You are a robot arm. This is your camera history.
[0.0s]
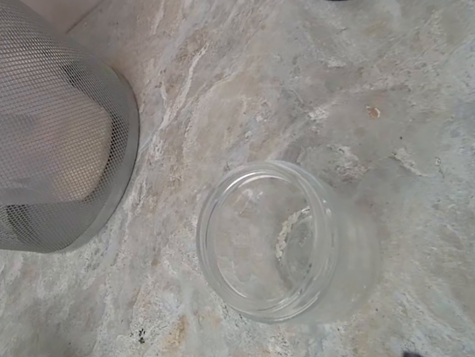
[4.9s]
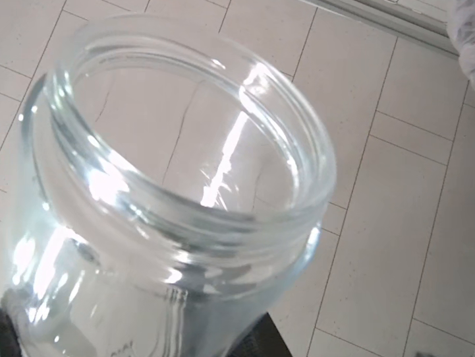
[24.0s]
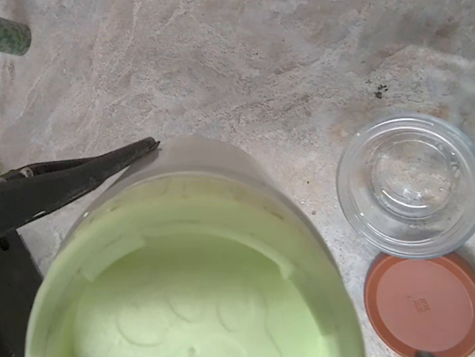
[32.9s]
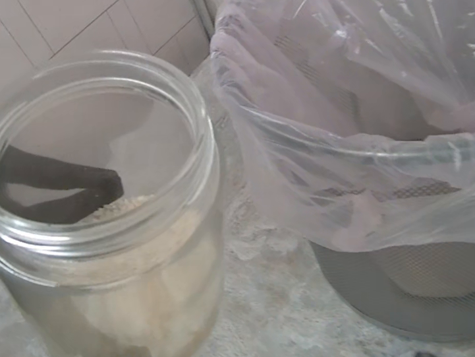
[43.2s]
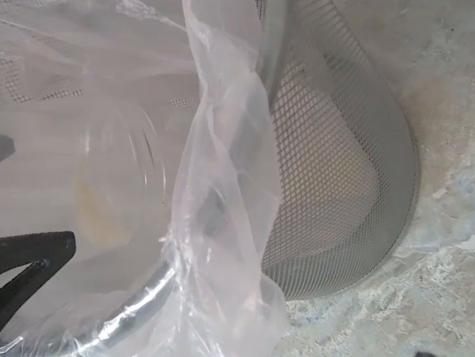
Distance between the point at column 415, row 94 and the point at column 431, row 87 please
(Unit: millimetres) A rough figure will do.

13

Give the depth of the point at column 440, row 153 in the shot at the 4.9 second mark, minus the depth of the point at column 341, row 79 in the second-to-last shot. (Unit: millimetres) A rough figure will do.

290

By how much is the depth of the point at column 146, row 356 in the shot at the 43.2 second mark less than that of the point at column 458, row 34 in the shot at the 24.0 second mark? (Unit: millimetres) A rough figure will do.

195

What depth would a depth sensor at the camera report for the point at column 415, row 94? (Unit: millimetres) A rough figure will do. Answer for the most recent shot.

400

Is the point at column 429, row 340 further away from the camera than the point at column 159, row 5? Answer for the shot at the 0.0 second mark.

No

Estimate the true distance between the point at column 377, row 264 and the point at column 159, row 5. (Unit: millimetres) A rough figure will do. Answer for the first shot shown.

346

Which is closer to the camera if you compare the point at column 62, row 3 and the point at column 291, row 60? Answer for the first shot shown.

point at column 291, row 60

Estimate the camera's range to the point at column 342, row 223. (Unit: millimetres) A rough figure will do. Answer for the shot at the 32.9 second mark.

283

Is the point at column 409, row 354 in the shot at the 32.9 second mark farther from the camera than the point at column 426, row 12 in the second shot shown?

No

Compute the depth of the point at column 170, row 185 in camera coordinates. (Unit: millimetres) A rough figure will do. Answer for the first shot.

422

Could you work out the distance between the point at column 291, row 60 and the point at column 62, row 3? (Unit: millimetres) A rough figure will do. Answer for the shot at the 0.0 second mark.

358

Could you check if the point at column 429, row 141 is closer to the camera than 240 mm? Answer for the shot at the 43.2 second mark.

No

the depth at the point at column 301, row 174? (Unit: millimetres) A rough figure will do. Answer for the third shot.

414

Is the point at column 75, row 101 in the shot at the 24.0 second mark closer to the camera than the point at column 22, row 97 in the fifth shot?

No

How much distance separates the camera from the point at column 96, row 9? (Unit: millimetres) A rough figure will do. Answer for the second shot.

658

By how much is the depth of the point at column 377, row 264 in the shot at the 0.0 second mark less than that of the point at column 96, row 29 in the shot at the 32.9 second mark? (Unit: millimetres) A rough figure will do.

400

